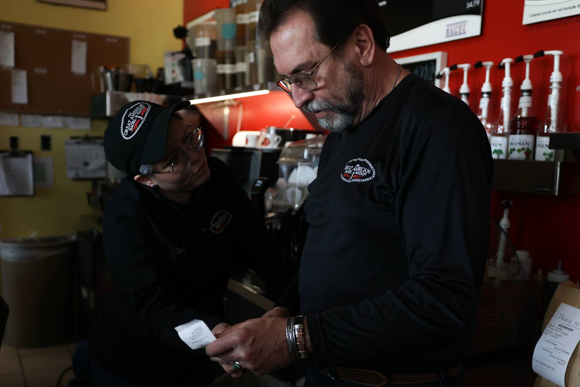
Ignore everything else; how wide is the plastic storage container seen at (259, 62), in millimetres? 109
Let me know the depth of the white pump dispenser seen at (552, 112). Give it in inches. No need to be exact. 90
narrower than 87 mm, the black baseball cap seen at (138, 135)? no
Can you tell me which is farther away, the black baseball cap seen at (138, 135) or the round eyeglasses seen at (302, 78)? black baseball cap
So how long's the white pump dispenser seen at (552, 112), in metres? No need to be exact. 0.32
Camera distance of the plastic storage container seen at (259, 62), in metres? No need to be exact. 3.29
